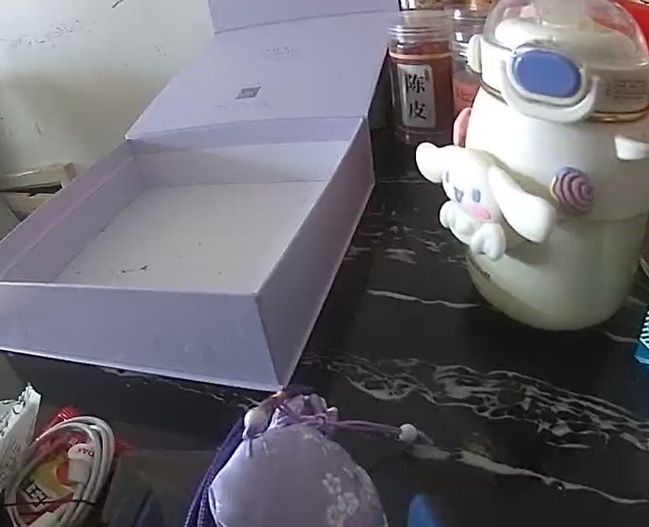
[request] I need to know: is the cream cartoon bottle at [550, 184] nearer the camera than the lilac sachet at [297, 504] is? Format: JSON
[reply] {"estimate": false}
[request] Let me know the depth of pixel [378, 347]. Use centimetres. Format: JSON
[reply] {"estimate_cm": 26.6}
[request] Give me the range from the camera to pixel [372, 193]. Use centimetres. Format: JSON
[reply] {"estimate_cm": 41.0}
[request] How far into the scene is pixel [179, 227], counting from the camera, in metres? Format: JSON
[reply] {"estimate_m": 0.399}
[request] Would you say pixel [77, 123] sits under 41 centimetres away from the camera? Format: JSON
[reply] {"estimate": false}
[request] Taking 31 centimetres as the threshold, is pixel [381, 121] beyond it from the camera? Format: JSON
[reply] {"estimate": true}
